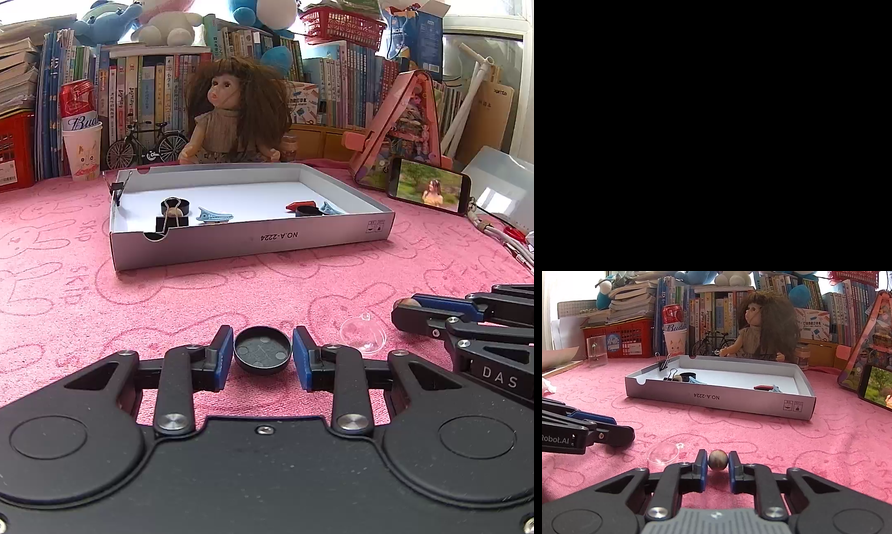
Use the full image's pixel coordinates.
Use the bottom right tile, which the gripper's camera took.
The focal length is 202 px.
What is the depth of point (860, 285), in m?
0.45
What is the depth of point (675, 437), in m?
0.22
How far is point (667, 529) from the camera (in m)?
0.05
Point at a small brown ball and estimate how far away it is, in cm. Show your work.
Position in the image: (718, 460)
Endpoints: (718, 449), (718, 470)
Size in the image = 470 − 449 = 21 px
Real size ≈ 1.6 cm
Depth = focal length × real size ÷ size in the image = 202 × 1.6 ÷ 21 = 15.4 cm
